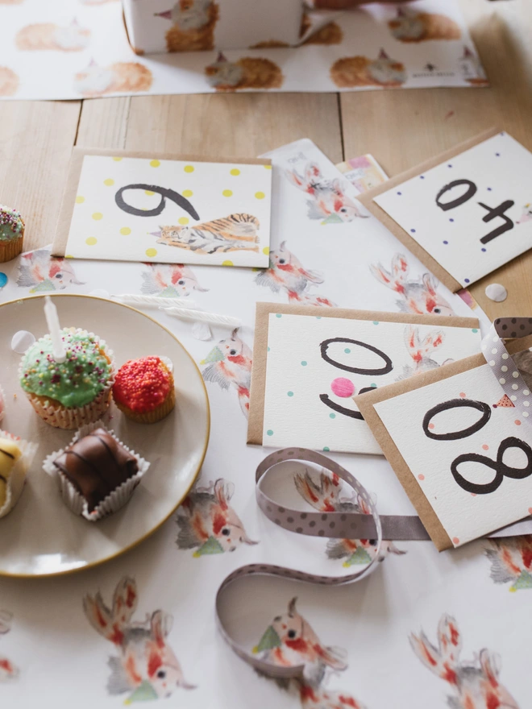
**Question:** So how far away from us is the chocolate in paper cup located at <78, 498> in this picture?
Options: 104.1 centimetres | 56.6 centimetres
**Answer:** 56.6 centimetres

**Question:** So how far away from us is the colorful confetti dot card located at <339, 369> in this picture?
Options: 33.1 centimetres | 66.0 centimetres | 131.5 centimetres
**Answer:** 66.0 centimetres

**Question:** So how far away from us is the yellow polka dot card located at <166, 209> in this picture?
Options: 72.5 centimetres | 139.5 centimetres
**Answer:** 72.5 centimetres

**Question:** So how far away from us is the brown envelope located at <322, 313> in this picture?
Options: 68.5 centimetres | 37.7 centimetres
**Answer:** 68.5 centimetres

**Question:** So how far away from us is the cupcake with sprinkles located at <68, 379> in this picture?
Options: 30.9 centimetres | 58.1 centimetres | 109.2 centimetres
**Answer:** 58.1 centimetres

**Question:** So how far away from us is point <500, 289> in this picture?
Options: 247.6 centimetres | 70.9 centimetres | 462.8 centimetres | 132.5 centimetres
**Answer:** 70.9 centimetres

